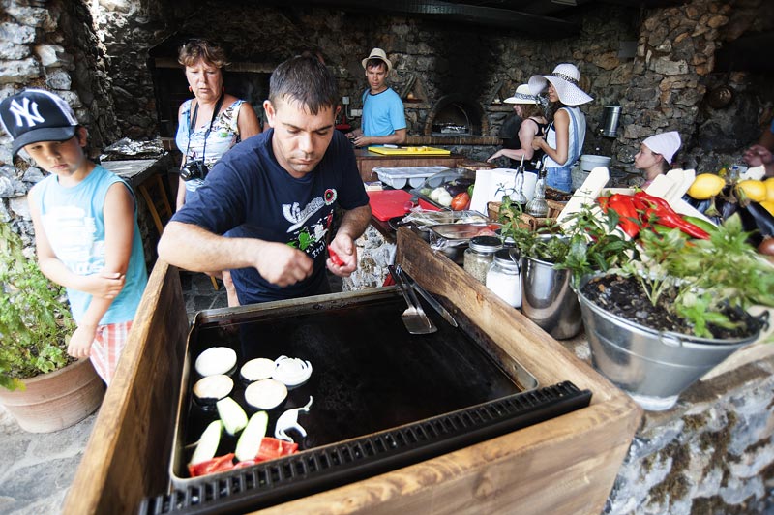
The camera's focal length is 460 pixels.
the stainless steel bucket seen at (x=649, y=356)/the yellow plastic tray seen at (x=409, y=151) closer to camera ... stainless steel bucket
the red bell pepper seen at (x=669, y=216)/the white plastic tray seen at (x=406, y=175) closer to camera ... red bell pepper
